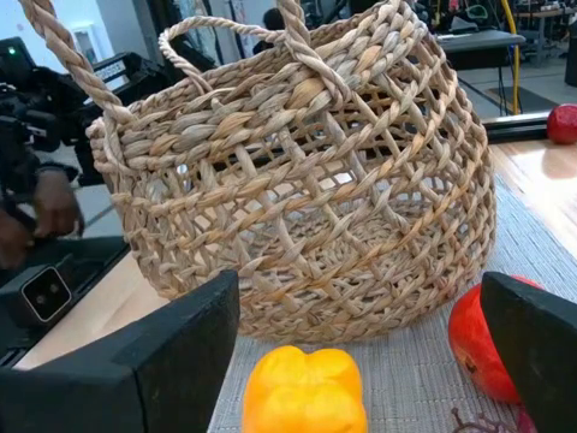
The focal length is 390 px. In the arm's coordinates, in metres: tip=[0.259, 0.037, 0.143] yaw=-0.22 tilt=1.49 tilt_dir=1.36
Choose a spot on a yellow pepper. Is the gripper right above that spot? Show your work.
Yellow pepper: at (304, 386)
Going straight down, the gripper lands: below the picture
Error right in the picture ≈ -0.034 m
Error up in the picture ≈ 0.047 m
Picture right, in the arm's axes = (cos(yaw), sin(yaw)) = (cos(-0.22), sin(-0.22)) = (0.976, -0.218)
Picture up, in the arm's axes = (-sin(yaw), cos(yaw)) = (0.218, 0.976)
Move = error right × picture right + error up × picture up = -0.034 × (0.976, -0.218) + 0.047 × (0.218, 0.976) = (-0.023, 0.053) m
New position = tip + move = (0.259, 0.037) + (-0.023, 0.053) = (0.236, 0.090) m
Length of the move = √((-0.023)² + 0.053²) = 0.058 m
Lined up (within 0.02 m)? 0.058 ≥ 0.02, so no
